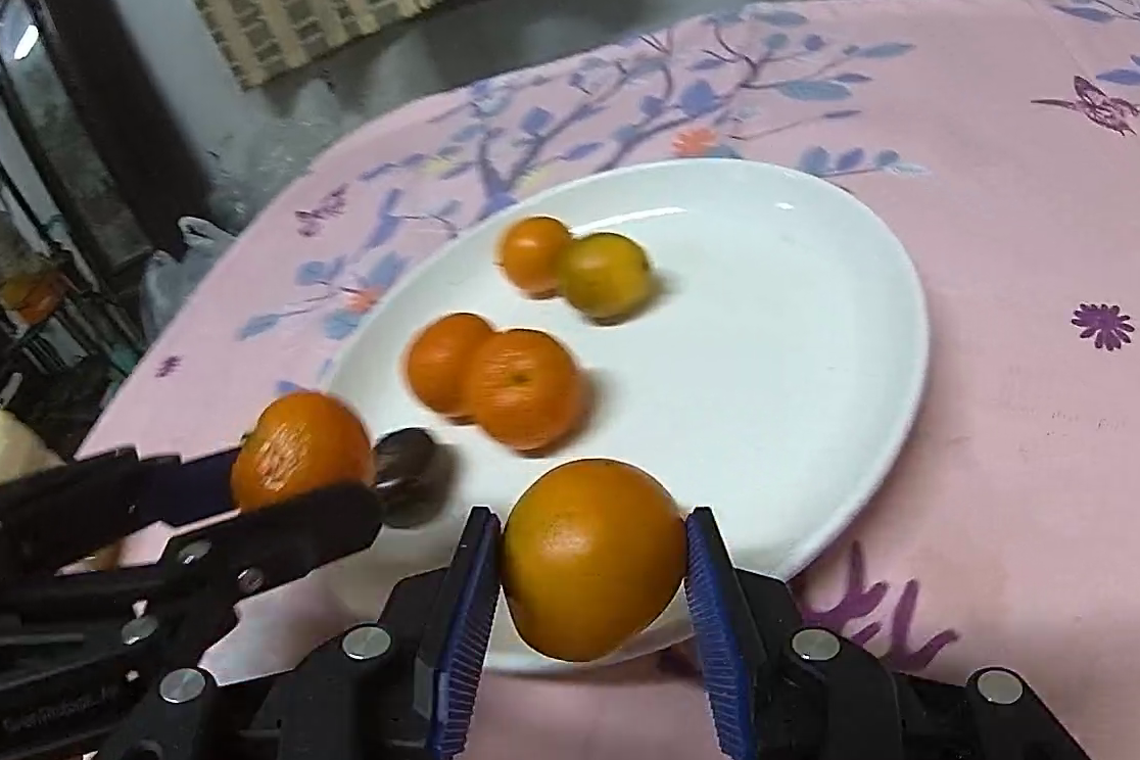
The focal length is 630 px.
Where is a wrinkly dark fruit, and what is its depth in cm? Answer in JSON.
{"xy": [411, 466], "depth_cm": 23.1}
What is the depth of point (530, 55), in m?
1.004
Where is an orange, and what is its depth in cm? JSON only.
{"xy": [591, 558], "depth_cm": 10.6}
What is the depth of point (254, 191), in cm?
124.5
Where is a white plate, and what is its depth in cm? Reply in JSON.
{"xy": [768, 387], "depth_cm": 22.2}
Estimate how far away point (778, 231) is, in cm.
26.5
